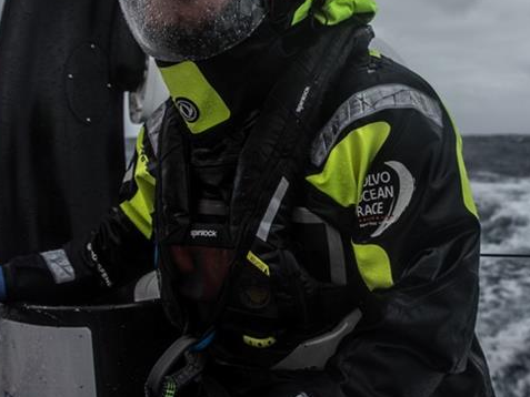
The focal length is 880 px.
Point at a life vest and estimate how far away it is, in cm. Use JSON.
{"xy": [247, 214], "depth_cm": 124.7}
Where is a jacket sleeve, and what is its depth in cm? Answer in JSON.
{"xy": [396, 277], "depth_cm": 118.9}
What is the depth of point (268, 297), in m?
1.247
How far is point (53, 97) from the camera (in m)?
2.124
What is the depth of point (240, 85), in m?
1.316
